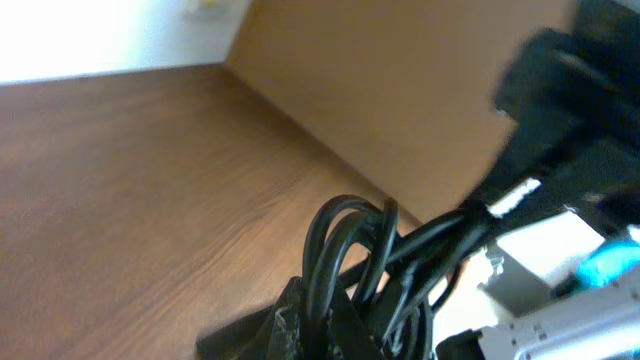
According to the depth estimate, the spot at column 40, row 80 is 52.9 centimeters from the camera.
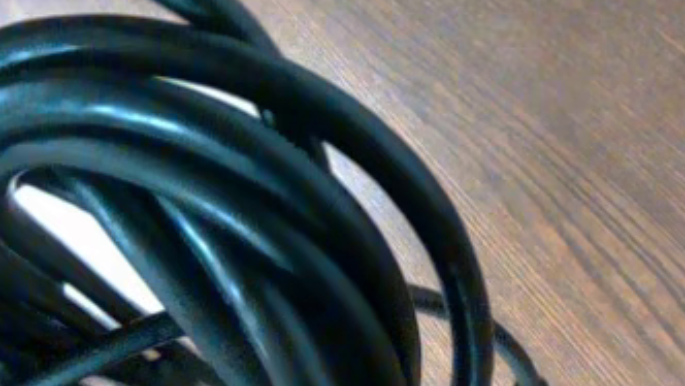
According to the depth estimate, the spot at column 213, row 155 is 7.5 centimeters from the camera.
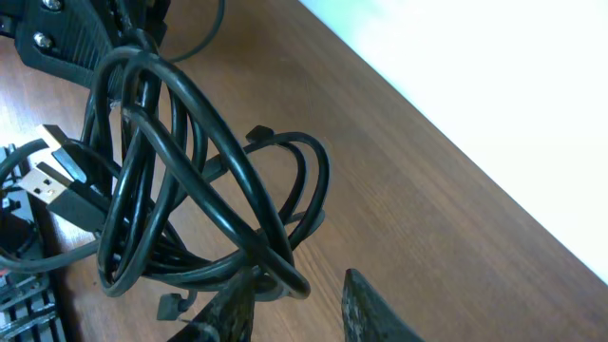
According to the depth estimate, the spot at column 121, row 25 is 15.8 centimeters from the camera.
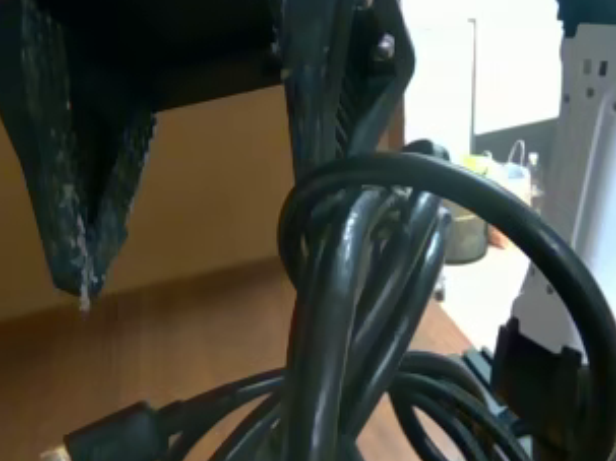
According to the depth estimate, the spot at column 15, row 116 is 16.6 centimeters from the camera.
